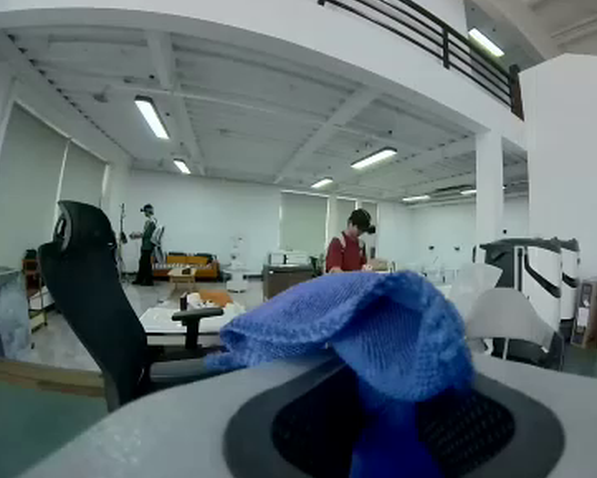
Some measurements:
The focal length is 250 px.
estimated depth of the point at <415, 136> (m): 3.19
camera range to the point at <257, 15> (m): 1.41
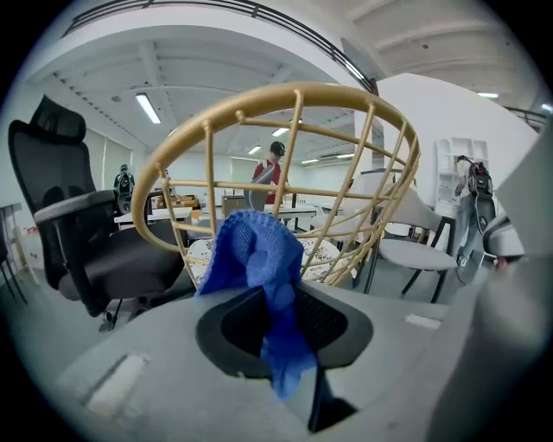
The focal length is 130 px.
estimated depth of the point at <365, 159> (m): 1.90
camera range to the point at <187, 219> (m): 0.95
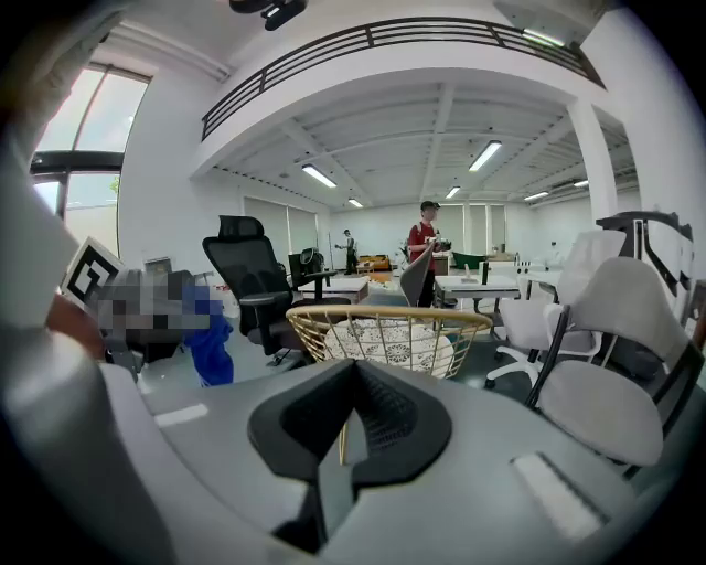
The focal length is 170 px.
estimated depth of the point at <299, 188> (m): 4.15
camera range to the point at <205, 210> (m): 2.35
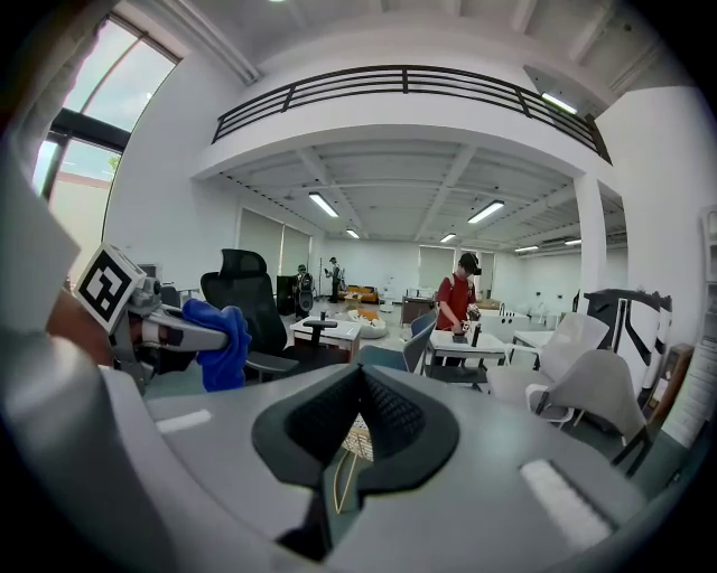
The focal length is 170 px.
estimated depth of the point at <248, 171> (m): 2.28
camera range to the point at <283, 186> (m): 2.91
